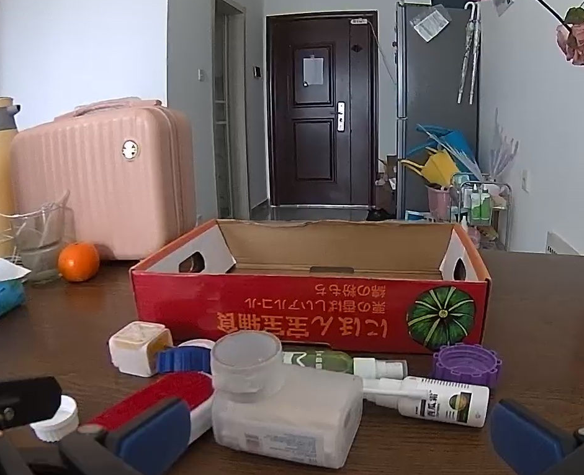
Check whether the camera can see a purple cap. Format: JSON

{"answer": true}

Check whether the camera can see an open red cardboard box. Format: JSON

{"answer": true}

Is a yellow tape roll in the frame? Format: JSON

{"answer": false}

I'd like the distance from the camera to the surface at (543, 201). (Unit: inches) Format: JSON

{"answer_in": 60.6}

